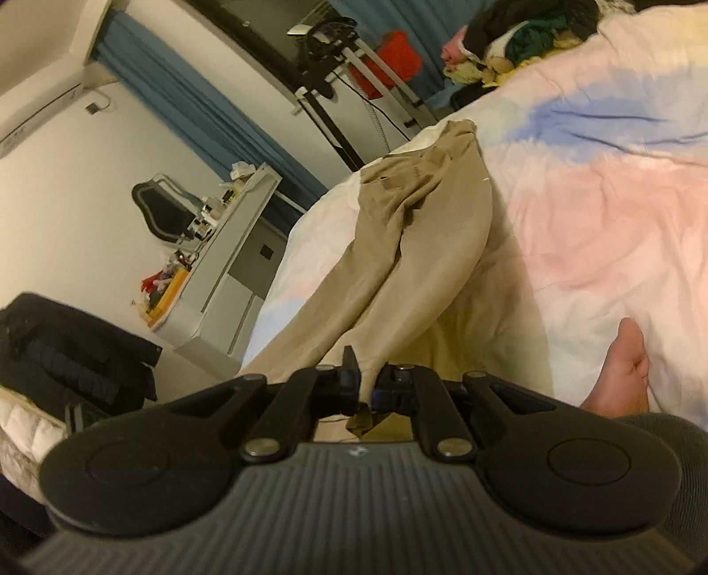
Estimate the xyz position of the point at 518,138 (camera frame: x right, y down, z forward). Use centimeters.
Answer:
(26.9, -24.6, 46.9)

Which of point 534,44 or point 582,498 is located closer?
point 582,498

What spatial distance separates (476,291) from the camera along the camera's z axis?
1.181 ft

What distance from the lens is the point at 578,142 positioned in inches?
14.47

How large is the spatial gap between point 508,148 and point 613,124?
190mm

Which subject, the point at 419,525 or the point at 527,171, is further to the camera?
the point at 527,171

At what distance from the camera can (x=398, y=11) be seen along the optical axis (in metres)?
1.171

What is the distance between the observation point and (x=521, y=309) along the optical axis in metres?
0.305

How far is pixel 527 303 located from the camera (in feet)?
1.000

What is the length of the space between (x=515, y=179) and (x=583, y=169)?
0.110 metres

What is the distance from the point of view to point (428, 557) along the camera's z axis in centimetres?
3.4

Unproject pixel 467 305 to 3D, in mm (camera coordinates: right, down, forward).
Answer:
(122, 24, 358)

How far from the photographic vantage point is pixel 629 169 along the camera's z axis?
0.282 meters

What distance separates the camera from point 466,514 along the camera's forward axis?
0.041 meters

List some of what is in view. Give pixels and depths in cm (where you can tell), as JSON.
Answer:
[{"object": "pastel duvet", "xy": [597, 185], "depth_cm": 31.4}, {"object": "khaki trousers", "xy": [420, 239]}]

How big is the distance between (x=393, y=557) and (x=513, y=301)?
1.066 ft

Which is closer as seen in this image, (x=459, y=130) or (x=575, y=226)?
(x=575, y=226)

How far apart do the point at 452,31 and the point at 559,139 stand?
1.273 m
